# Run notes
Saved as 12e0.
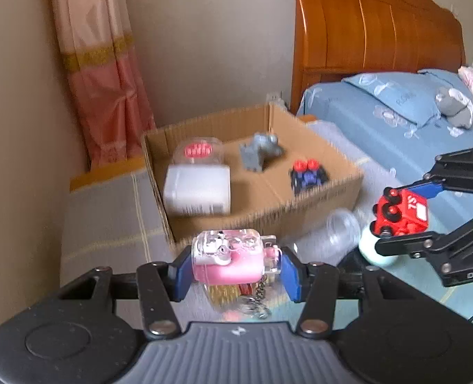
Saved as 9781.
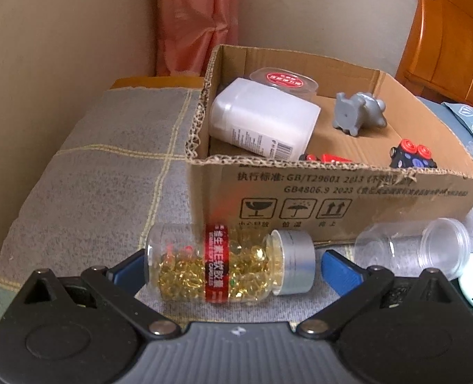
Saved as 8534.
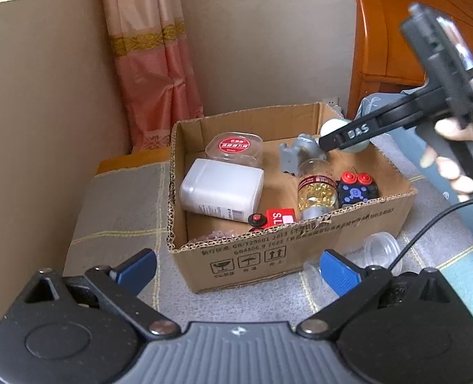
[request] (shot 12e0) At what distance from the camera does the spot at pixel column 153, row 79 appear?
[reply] The distance between the lens and the spot at pixel column 153, row 79 is 37.9 inches.
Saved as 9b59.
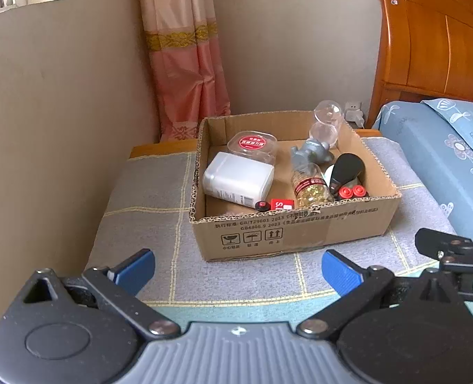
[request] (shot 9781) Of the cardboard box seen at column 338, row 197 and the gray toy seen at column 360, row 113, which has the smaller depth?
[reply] Between the cardboard box seen at column 338, row 197 and the gray toy seen at column 360, row 113, the lens is nearest to the cardboard box.
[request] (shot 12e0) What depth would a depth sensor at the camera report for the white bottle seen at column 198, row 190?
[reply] The range from the camera to the white bottle seen at column 198, row 190 is 12.3 inches.
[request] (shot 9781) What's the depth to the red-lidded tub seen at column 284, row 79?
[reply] The image puts the red-lidded tub seen at column 284, row 79 at a depth of 10.3 inches.
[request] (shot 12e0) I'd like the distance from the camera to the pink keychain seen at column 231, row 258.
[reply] Looking through the camera, the pink keychain seen at column 231, row 258 is about 4.9 inches away.
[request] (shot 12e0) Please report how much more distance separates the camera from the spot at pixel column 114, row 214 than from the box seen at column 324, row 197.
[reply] The front-to-back separation from the box seen at column 324, row 197 back to the spot at pixel column 114, row 214 is 2.9 inches.
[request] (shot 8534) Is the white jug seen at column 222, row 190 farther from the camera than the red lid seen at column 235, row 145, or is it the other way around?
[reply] Between the white jug seen at column 222, row 190 and the red lid seen at column 235, row 145, the greater distance from the camera belongs to the red lid.
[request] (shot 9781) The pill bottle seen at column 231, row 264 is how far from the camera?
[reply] The z-distance from the camera to the pill bottle seen at column 231, row 264 is 5.2 inches.
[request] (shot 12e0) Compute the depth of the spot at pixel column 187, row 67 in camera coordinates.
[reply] Relative to the camera, the spot at pixel column 187, row 67 sits at a depth of 38.9 inches.
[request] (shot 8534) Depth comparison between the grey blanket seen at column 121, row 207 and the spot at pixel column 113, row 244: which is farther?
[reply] Given the grey blanket seen at column 121, row 207 and the spot at pixel column 113, row 244, the farther one from the lens is the grey blanket seen at column 121, row 207.
